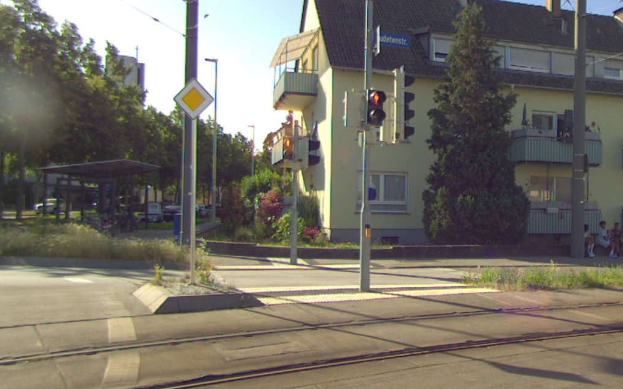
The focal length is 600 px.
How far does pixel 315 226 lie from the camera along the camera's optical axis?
24.5m

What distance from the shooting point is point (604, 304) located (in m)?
7.90

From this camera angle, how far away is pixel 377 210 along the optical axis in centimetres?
2342

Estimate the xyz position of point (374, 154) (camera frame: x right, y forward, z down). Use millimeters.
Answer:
(2504, 23427, -1502)

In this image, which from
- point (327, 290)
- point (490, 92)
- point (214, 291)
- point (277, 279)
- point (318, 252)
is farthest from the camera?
point (490, 92)

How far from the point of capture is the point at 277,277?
435 inches

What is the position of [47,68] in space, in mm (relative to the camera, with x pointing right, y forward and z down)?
(-14814, 37642, -6935)

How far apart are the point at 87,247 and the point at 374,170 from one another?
467 inches

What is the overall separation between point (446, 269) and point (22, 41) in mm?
33812

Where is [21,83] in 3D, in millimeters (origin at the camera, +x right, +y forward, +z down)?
(-16214, 37628, -6045)

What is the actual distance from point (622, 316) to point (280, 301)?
4.45 metres

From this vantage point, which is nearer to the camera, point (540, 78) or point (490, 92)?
point (490, 92)

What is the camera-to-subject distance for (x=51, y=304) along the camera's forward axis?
780 centimetres

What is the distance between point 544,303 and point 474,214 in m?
10.7

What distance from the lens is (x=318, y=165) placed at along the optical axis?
24.6 meters

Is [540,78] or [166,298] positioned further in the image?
[540,78]

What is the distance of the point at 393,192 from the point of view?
77.9ft

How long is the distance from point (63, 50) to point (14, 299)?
34.2 m

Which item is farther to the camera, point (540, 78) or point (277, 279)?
point (540, 78)

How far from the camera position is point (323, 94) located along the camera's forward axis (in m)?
23.6

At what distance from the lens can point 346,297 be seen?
8331 millimetres

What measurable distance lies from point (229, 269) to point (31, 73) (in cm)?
3241

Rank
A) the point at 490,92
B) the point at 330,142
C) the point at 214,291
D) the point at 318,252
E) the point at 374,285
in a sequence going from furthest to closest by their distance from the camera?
the point at 330,142
the point at 490,92
the point at 318,252
the point at 374,285
the point at 214,291
